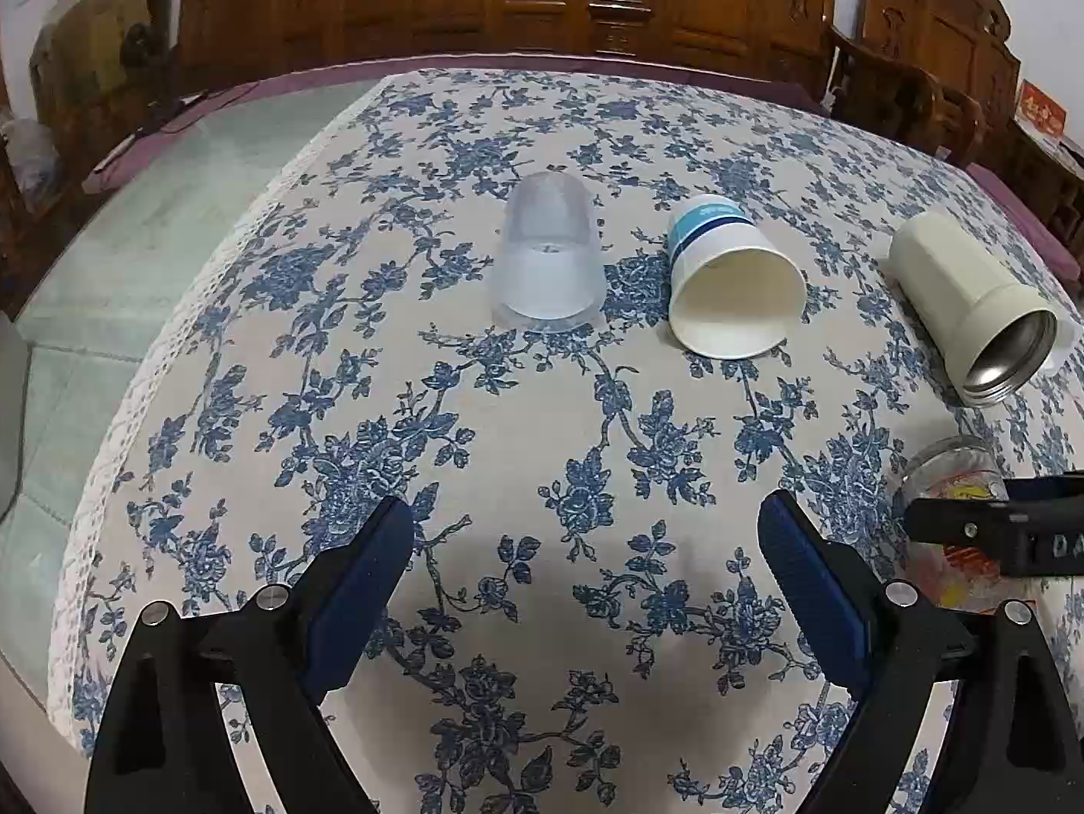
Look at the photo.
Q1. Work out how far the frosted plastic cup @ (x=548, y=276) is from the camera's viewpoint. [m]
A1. 0.233

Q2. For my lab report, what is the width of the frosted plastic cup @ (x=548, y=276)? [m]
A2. 0.052

